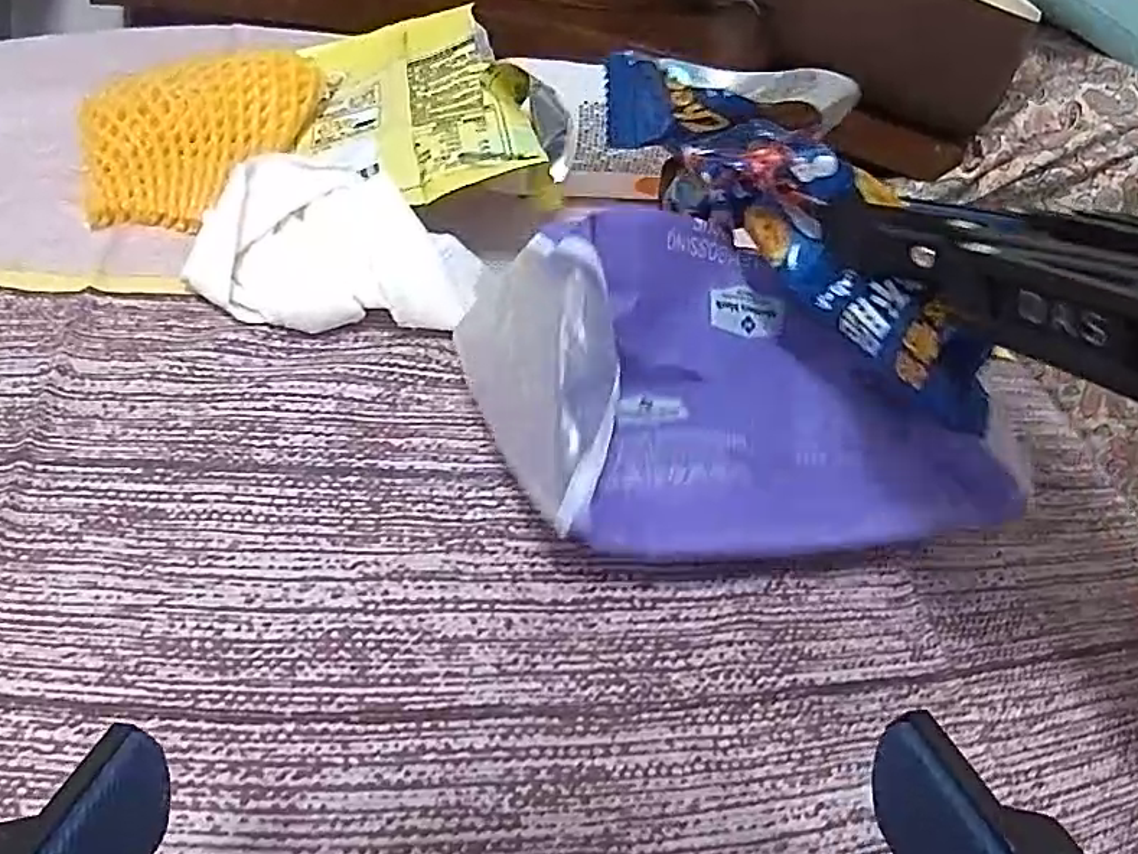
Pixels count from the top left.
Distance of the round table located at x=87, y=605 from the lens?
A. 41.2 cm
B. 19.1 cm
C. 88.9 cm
B
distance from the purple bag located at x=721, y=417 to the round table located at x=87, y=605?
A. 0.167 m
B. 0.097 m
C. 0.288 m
A
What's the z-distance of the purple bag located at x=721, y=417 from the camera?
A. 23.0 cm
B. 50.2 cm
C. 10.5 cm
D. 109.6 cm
A
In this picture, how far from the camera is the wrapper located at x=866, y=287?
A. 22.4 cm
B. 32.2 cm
A
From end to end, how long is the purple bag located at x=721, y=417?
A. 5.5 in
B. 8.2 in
A
